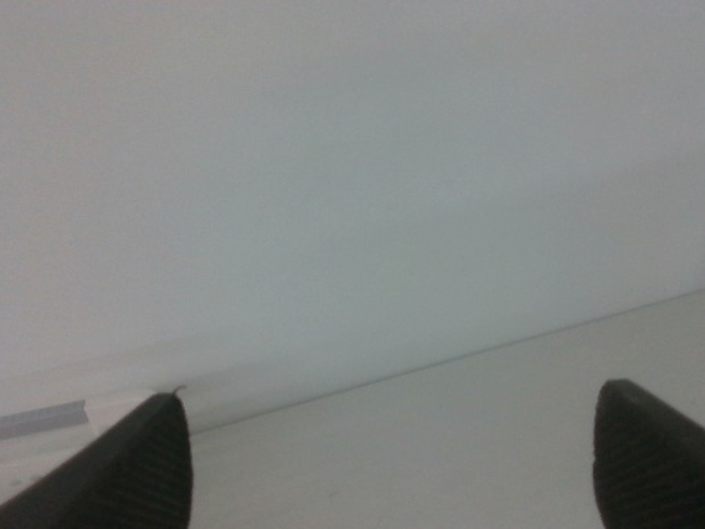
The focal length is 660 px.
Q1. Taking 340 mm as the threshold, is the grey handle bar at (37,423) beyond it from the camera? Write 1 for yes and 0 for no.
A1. 1

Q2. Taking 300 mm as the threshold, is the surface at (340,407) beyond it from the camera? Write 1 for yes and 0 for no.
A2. 1

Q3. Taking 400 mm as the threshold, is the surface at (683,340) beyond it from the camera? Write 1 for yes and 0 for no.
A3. 1

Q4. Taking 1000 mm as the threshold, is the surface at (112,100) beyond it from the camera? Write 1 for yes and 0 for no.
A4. 0

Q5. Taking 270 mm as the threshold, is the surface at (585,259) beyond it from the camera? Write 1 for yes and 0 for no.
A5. 1

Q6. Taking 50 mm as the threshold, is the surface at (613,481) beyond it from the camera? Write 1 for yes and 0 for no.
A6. 1

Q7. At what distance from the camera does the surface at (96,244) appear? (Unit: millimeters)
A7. 530

